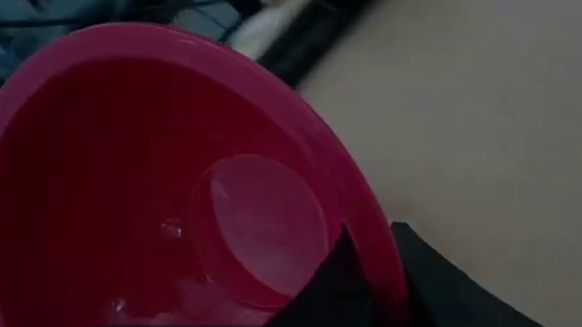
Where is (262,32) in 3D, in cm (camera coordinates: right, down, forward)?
(-3.1, -15.1, 48.0)

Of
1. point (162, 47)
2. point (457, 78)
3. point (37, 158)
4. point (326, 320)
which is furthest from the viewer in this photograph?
point (457, 78)

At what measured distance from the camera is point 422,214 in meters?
0.277

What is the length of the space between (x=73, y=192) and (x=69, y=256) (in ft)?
0.076

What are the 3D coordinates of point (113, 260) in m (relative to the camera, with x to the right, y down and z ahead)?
(-0.064, 0.035, 0.157)

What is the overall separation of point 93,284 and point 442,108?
247 mm

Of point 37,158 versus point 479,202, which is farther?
point 479,202

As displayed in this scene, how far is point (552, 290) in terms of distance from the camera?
20.7 cm

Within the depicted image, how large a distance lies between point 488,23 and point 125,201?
27.9 centimetres

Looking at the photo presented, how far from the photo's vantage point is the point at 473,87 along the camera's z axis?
28.7 cm

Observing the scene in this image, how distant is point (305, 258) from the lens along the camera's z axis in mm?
139

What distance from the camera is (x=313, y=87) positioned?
408 millimetres

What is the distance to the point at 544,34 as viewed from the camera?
0.866ft

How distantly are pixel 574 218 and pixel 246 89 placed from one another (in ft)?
0.701

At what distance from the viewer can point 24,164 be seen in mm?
139

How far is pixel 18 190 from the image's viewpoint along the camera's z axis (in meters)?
0.142

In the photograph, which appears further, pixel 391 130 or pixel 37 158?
pixel 391 130

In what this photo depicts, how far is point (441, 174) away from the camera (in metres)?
0.278

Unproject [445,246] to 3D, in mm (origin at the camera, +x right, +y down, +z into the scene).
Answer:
(100, 53, 257)

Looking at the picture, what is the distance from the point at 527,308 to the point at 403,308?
0.184 meters

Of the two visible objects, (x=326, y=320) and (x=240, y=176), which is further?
(x=240, y=176)

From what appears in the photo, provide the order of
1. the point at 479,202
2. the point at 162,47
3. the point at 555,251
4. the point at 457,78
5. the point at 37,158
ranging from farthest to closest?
the point at 457,78 > the point at 479,202 > the point at 555,251 > the point at 37,158 > the point at 162,47

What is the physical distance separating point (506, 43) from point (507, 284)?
0.169m
